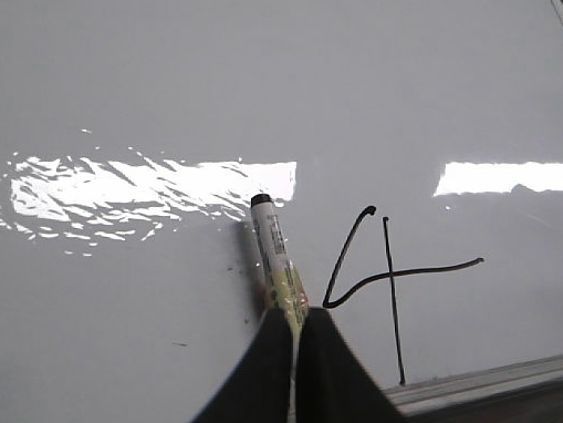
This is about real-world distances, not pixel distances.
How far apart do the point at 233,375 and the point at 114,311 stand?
0.760 feet

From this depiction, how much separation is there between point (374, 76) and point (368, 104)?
3.3 cm

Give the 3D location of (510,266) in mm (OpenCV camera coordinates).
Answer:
(189, 45, 449)

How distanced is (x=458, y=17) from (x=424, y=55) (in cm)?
9.2

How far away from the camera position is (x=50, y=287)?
292 mm

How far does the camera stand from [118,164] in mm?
336

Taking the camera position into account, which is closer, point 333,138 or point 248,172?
point 248,172

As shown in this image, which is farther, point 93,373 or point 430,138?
point 430,138

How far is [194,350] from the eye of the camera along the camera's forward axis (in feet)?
1.017

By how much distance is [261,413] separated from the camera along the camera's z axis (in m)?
0.075

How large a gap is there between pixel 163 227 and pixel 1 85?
12.4 cm

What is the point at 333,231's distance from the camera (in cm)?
38.5

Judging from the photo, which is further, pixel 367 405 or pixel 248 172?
pixel 248 172

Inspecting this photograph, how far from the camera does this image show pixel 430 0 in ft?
1.826

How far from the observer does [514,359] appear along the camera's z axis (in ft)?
1.344

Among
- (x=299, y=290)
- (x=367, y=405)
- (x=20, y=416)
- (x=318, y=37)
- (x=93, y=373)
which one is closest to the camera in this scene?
(x=367, y=405)

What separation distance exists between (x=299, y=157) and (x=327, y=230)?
0.059 m

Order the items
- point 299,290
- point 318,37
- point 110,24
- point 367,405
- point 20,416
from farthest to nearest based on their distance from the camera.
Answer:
1. point 318,37
2. point 110,24
3. point 299,290
4. point 20,416
5. point 367,405

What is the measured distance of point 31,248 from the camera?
29.6 cm

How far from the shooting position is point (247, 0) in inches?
17.33

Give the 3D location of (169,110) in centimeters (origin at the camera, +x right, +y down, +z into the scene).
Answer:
(-7.5, -6.8, 36.7)

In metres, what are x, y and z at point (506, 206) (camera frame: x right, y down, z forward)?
(0.198, -0.004, 0.477)

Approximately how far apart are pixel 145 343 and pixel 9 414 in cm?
6.9
